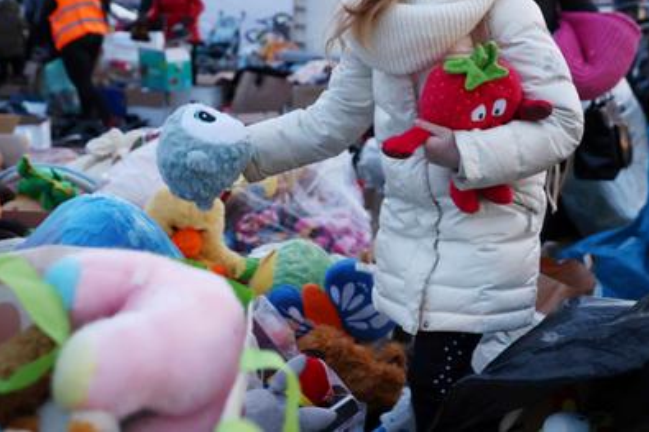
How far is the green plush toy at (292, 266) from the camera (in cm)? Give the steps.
Edges: (254, 271), (336, 258)
True span ≈ 29.7 cm
Span in the image = √((336 − 254)² + (271 − 258)²) = 83 px
Focal length ≈ 940 px
Distance = focal length × true span ÷ span in the image = 940 × 29.7 ÷ 83 = 336.4 cm
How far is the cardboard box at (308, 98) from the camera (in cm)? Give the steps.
Edges: (291, 89), (324, 89)
True span ≈ 24.0 cm
Span in the image = 324 − 291 = 33 px
Distance = focal length × true span ÷ span in the image = 940 × 24.0 ÷ 33 = 683.6 cm
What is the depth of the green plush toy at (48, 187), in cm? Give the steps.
Edges: (18, 161), (78, 195)
True span ≈ 28.4 cm
Span in the image = √((78 − 18)² + (195 − 161)²) = 69 px
Distance = focal length × true span ÷ span in the image = 940 × 28.4 ÷ 69 = 386.9 cm
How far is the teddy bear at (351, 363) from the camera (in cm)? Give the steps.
Edges: (314, 326), (393, 406)
True span ≈ 32.5 cm
Span in the image = √((393 − 314)² + (406 − 326)²) = 112 px
Distance = focal length × true span ÷ span in the image = 940 × 32.5 ÷ 112 = 272.8 cm
